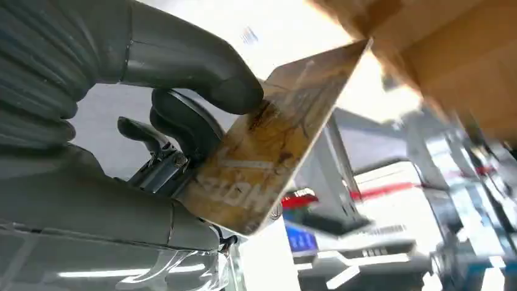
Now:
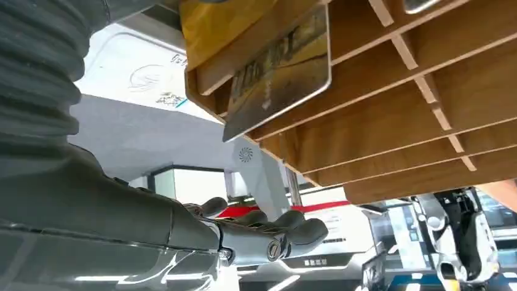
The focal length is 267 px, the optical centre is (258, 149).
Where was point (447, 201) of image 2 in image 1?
out of view
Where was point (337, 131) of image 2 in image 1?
[486, 27]
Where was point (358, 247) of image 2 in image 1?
[420, 234]
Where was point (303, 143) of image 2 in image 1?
[427, 59]
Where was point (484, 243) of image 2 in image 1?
out of view
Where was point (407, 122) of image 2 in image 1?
out of view
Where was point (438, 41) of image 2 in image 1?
out of view
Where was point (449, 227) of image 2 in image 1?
out of view
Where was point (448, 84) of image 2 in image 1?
out of view
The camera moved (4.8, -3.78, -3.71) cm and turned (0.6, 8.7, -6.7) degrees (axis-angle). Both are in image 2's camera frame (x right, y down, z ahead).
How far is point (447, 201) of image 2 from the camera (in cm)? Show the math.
Same point in image 1: out of view, so can't triangulate
Estimated depth ≈ 168.5 cm
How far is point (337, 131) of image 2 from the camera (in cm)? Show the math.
Same point in image 1: (486, 27)
Lens distortion: small
With the camera's turn undone = (486, 27) rotated by (-0.6, -8.7, 6.7) degrees = (433, 65)
Shift in x = 433 - 337 = 96 px
Pixels from centre = 433 - 258 = 175 px
Depth = (focal length × move right - pixels from centre × move ahead) / shift = (267 × 4.8 - 175 × (-3.71)) / 96 = (1281.6 - (-649.25)) / 96 = 1930.85 / 96 = 20.1 cm
